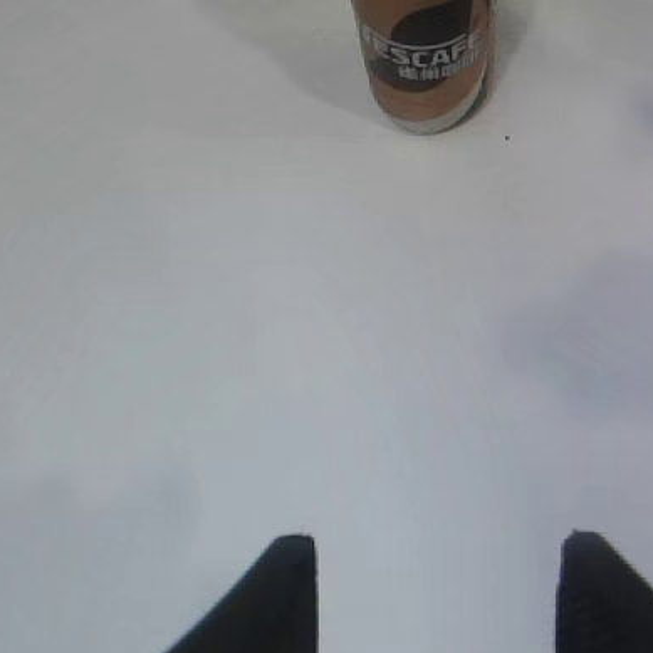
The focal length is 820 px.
Distance from the claw tips to the coffee bottle is estimated at 25.8 cm.
